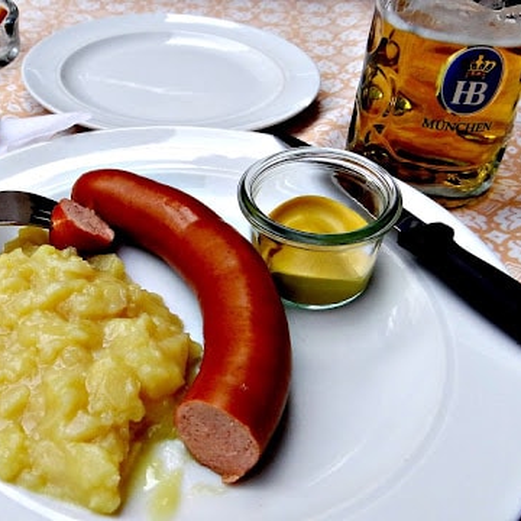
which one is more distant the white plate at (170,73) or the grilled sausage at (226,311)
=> The white plate.
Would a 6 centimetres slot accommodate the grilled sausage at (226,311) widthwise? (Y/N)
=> Y.
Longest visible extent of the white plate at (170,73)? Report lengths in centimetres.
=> Approximately 18.0 centimetres.
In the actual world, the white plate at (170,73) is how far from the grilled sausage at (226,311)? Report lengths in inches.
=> Approximately 10.4 inches.
